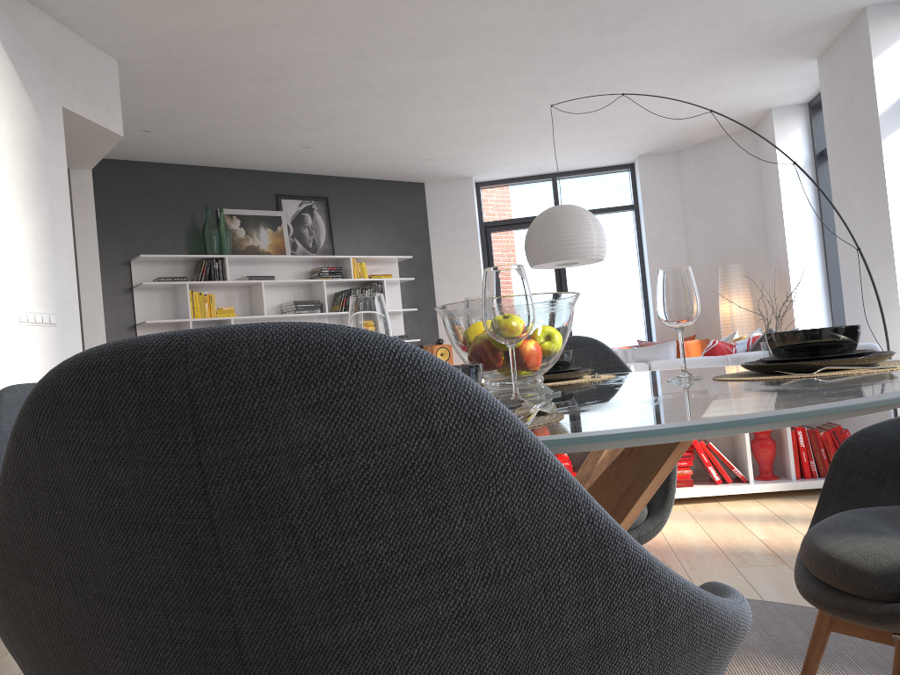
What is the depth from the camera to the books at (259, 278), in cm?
783.5
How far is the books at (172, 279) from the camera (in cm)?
729.1
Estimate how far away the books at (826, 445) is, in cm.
401.0
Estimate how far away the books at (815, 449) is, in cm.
402.4
